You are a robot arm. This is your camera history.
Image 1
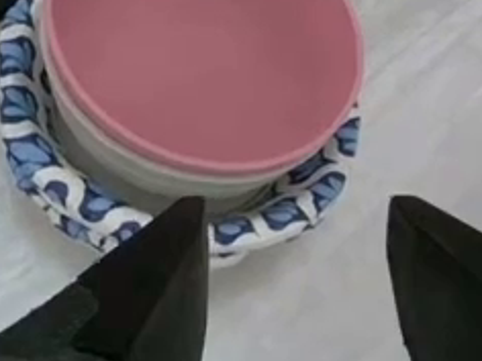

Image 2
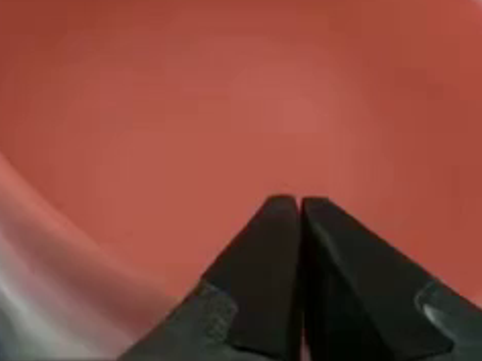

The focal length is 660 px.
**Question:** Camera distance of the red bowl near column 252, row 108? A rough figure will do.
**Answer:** ~0.20 meters

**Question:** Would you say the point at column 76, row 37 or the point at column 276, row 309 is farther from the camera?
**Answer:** the point at column 76, row 37

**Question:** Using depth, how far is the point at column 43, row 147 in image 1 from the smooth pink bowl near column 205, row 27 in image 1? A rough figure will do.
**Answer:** ~0.10 meters

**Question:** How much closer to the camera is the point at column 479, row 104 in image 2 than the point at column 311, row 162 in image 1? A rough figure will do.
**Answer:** 0.17 meters

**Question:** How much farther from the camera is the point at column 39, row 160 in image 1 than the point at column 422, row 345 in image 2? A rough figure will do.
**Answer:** 0.22 meters

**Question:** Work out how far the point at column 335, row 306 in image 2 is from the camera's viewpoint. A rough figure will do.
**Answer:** ~0.08 meters

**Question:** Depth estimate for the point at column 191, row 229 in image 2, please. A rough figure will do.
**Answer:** ~0.18 meters

